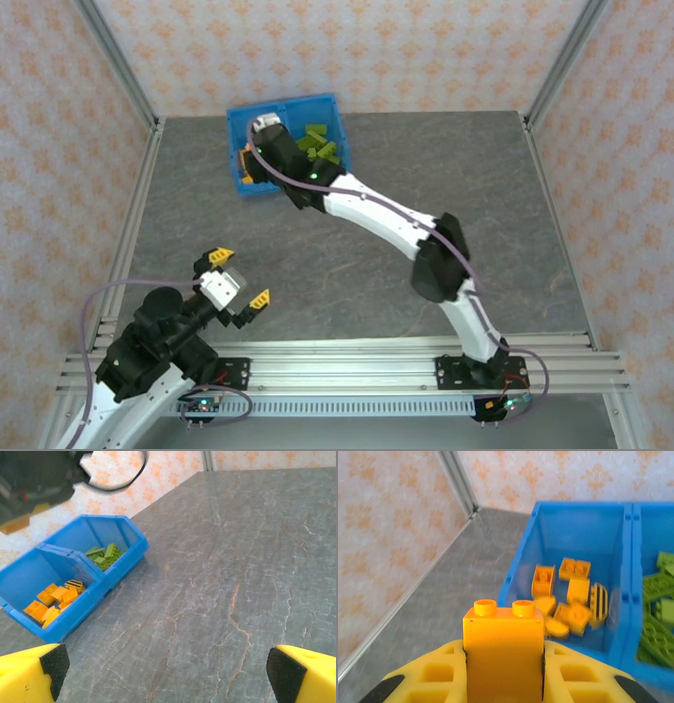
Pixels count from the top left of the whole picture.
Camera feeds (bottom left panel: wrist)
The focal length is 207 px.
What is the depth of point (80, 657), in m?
0.37
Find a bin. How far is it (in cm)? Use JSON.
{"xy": [68, 624], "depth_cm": 38.9}
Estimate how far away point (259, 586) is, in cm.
36.5
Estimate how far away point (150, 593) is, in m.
0.43
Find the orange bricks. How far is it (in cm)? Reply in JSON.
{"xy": [52, 600], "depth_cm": 49.8}
